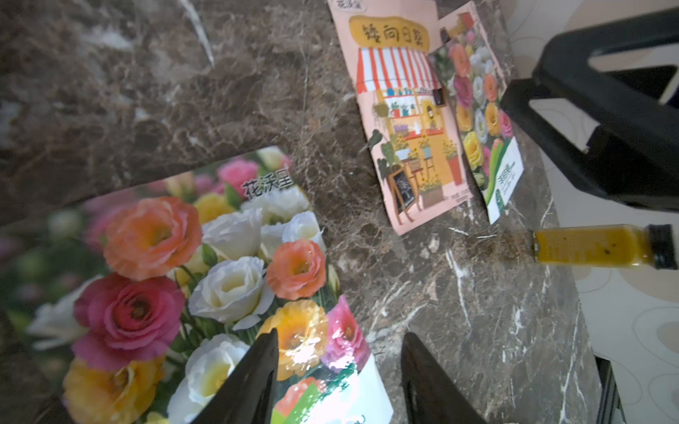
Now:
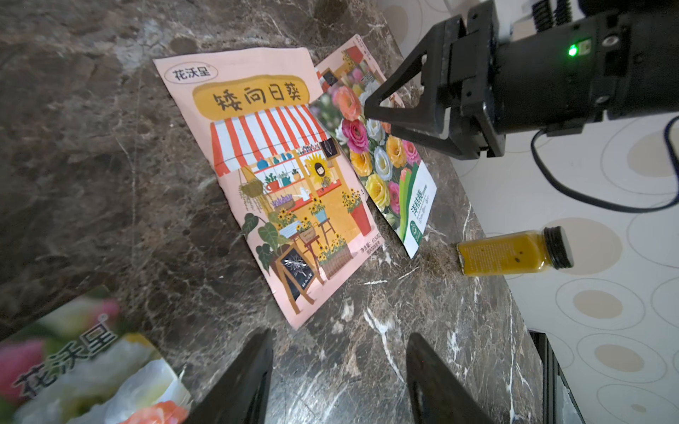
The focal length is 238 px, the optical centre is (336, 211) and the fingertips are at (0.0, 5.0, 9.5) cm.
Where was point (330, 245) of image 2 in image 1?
[430, 180]
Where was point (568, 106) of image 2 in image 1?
out of view
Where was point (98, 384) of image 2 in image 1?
[282, 209]
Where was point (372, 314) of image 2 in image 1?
[453, 257]
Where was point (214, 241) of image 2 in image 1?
[349, 144]
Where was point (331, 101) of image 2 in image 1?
[447, 54]
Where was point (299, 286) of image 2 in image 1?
[403, 204]
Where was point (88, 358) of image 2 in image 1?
[278, 188]
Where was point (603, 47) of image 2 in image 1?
out of view
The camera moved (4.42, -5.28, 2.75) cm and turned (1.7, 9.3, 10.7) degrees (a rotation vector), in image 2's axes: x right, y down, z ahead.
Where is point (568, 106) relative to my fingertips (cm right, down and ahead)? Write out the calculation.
Same point in image 1: out of view, so can't triangulate
Estimated depth ≈ 13.9 cm
Right of the camera ≈ 13.6 cm
Down from the camera ≈ -5.8 cm
From the fingertips = (right, down, depth) - fingertips = (13.6, -5.8, 13.9) - (0.0, 5.0, 9.5) = (13.6, -10.8, 4.4) cm
Is that point where the fingertips would close? no
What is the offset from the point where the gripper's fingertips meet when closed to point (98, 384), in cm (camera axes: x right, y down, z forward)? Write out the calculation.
Same point in image 1: (282, 209)
Lens distortion: small
Corrected for the turn = (282, 209) rotated by (-1.7, -9.3, -10.7) degrees = (241, 230)
Parallax in y = 230 - 384 = -154 px
Pixels from centre = 230 - 211 = 19 px
Depth = (focal length * move down - pixels from centre * move ahead) / parallax = (238 * (-5.28) - 19 * 2.75) / (-154) = (-1256.64 - 52.25) / (-154) = -1308.89 / (-154) = 8.5 cm
Right of the camera ≈ -8.5 cm
Down from the camera ≈ 5.8 cm
From the fingertips = (right, down, depth) - fingertips = (-8.5, 5.8, 8.5) - (0.0, 5.0, 9.5) = (-8.5, 0.8, -1.0) cm
Is that point where the fingertips would close? no
